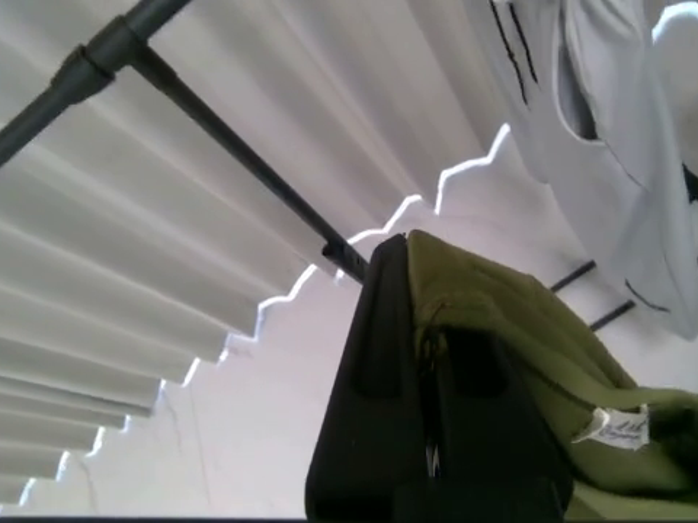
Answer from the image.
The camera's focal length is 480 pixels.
What is the true 3D distance from point [336, 135] to point [166, 397]?
A) 41 cm B) 71 cm C) 120 cm D) 24 cm
Answer:
C
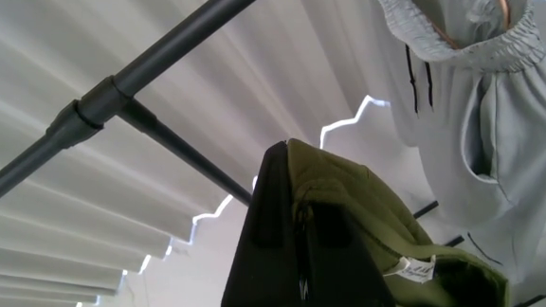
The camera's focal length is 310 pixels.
What is the true 3D distance from point [223, 211] to point [37, 285]?
A) 31 cm B) 52 cm C) 152 cm D) 89 cm
Answer:
D
